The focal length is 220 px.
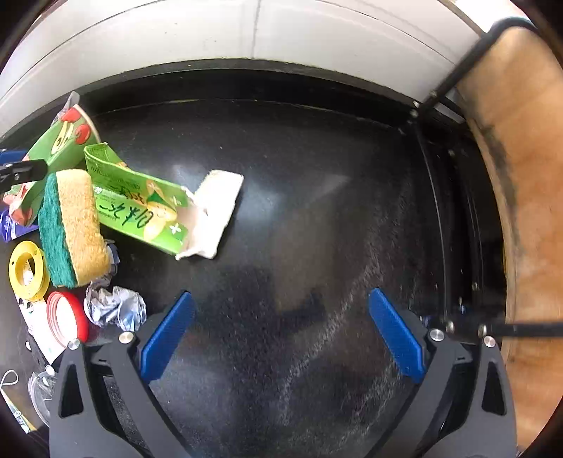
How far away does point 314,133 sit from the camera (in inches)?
7.41

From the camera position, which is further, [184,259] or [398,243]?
[398,243]

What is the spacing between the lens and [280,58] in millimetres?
151

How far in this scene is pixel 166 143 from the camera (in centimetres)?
16.2

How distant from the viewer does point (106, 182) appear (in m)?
0.109

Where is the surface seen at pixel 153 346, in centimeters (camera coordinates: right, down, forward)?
(-4.9, 4.4, 6.2)

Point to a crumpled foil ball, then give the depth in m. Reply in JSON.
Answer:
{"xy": [113, 307], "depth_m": 0.103}

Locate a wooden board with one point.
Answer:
[521,176]

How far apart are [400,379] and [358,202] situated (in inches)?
6.96

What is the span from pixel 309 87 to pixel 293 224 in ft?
0.425

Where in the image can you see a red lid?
[67, 317]

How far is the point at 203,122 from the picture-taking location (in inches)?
6.80

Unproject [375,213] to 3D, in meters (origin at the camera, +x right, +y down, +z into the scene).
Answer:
(0.082, -0.015, 0.180)

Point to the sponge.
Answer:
(70, 229)

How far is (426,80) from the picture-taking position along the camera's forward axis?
0.479 ft

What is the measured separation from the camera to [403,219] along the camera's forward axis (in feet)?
0.605

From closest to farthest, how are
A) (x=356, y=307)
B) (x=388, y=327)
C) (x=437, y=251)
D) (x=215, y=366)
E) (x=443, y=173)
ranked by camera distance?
1. (x=388, y=327)
2. (x=215, y=366)
3. (x=356, y=307)
4. (x=437, y=251)
5. (x=443, y=173)

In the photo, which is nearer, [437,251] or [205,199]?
[205,199]

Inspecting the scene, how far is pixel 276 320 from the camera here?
0.480ft

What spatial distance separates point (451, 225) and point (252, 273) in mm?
227

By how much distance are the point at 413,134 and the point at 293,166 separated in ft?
0.456
